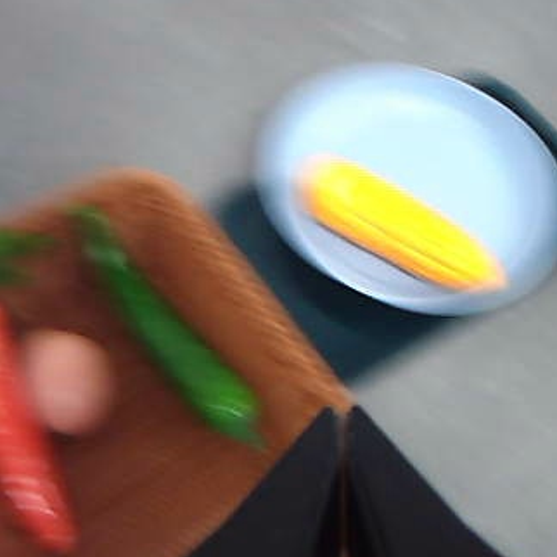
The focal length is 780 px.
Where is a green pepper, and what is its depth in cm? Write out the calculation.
Pixel: (204, 381)
Edges: (81, 231), (259, 443)
Size in pixels = √((259 − 81)² + (443 − 231)²) = 277 px
Actual size ≈ 16.6 cm
Depth = focal length × actual size ÷ size in pixels = 780 × 16.6 ÷ 277 = 46.7 cm
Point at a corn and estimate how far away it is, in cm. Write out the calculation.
Pixel: (358, 204)
Edges: (302, 173), (500, 286)
Size in pixels = √((500 − 302)² + (286 − 173)²) = 228 px
Actual size ≈ 16.1 cm
Depth = focal length × actual size ÷ size in pixels = 780 × 16.1 ÷ 228 = 55.1 cm
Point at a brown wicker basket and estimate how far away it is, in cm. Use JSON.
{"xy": [154, 481], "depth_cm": 43.9}
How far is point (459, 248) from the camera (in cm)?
51.8
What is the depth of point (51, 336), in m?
0.441
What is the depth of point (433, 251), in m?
0.515
